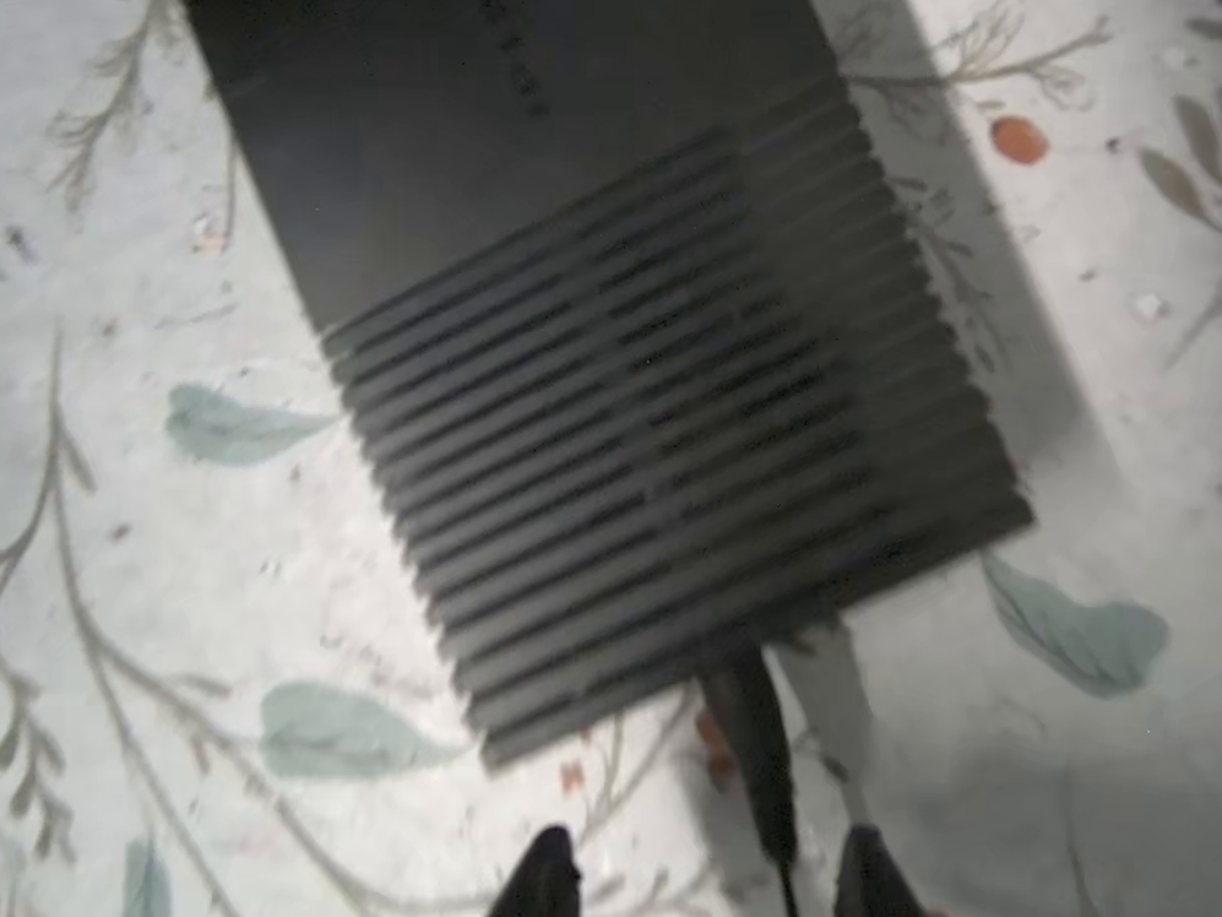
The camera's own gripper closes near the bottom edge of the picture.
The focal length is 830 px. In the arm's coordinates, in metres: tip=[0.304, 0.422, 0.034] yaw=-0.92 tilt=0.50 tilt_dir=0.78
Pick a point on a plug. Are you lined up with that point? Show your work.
Plug: pixel (748, 737)
Going straight down, the gripper lands at: (712, 786)
Gap right in the image ≈ 0.005 m
Gap up in the image ≈ 0.013 m
Image right, in the arm's axes = (cos(yaw), sin(yaw)) = (cos(-0.92), sin(-0.92)) = (0.606, -0.796)
Image up, in the arm's axes = (-sin(yaw), cos(yaw)) = (0.796, 0.606)
Move = gap right * image right + gap up * image up = 0.005 * (0.606, -0.796) + 0.013 * (0.796, 0.606) = (0.013, 0.004) m
Target = tip + move = (0.304, 0.422) + (0.013, 0.004) = (0.317, 0.426) m
Length of the move = sqrt(0.013^2 + 0.004^2) = 0.014 m
Lined up (within 0.02 m)? 0.014 < 0.02, so yes
